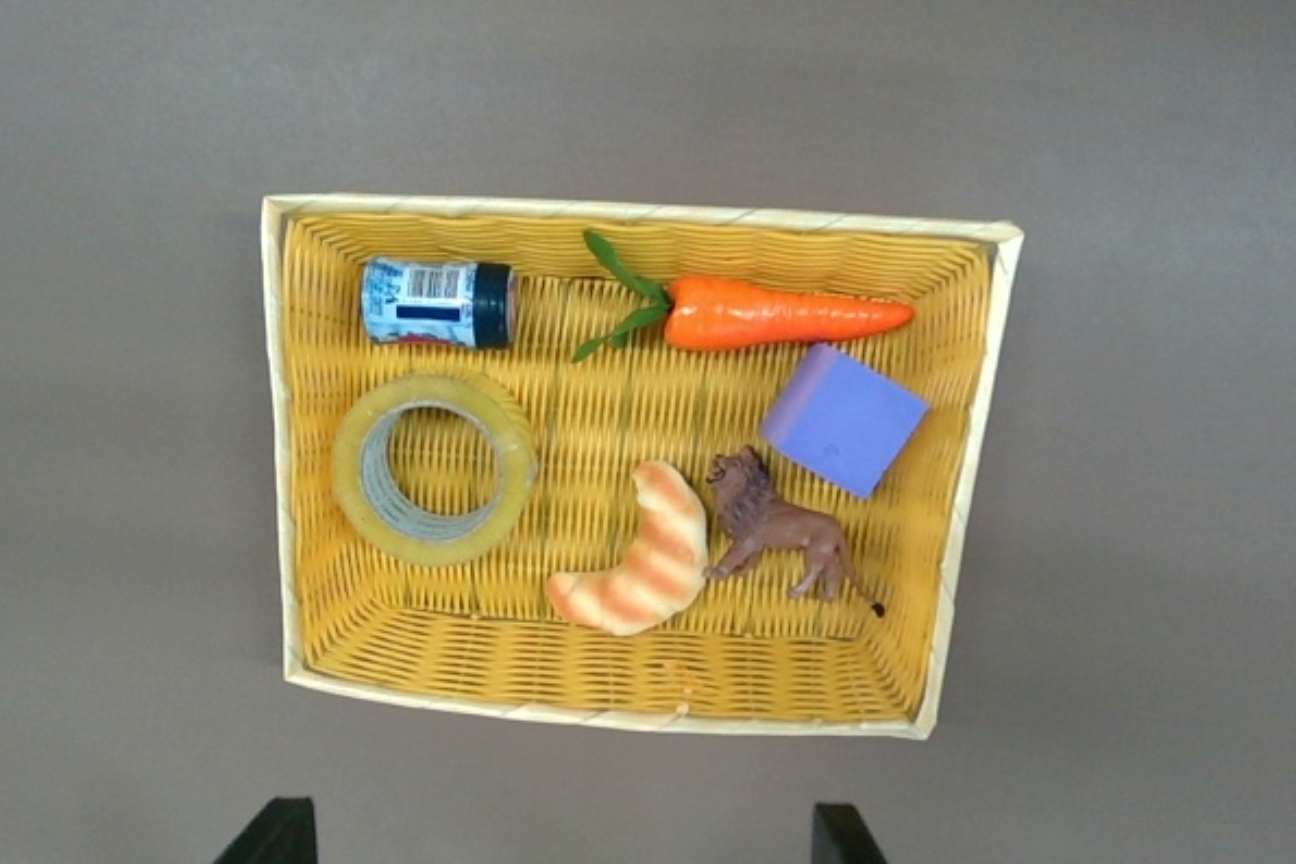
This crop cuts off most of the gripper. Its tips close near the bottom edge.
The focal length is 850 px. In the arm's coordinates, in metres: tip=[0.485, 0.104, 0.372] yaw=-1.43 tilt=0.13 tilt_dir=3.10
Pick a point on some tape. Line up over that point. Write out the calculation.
Tape: pixel (412, 534)
Where the gripper would land: (619, 466)
Error right in the picture ≈ -0.120 m
Error up in the picture ≈ -0.032 m
Picture right, in the arm's axes = (cos(yaw), sin(yaw)) = (cos(-1.43), sin(-1.43)) = (0.140, -0.990)
Picture up, in the arm's axes = (-sin(yaw), cos(yaw)) = (0.990, 0.140)
Move = error right · picture right + error up · picture up = -0.120 · (0.140, -0.990) + (-0.032) · (0.990, 0.140) = (-0.048, 0.114) m
New position = tip + move = (0.485, 0.104) + (-0.048, 0.114) = (0.437, 0.218) m
Length of the move = √((-0.048)² + 0.114²) = 0.124 m
Lined up already (within 0.02 m)? 0.124 ≥ 0.02, so no
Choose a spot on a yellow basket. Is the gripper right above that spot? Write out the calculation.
Yellow basket: pixel (465, 638)
Where the gripper would land: (619, 466)
Error right in the picture ≈ -0.098 m
Error up in the picture ≈ -0.108 m
Picture right, in the arm's axes = (cos(yaw), sin(yaw)) = (cos(-1.43), sin(-1.43)) = (0.140, -0.990)
Picture up, in the arm's axes = (-sin(yaw), cos(yaw)) = (0.990, 0.140)
Move = error right · picture right + error up · picture up = -0.098 · (0.140, -0.990) + (-0.108) · (0.990, 0.140) = (-0.121, 0.082) m
New position = tip + move = (0.485, 0.104) + (-0.121, 0.082) = (0.364, 0.186) m
Length of the move = √((-0.121)² + 0.082²) = 0.146 m
Lined up (within 0.02 m)? 0.146 ≥ 0.02, so no
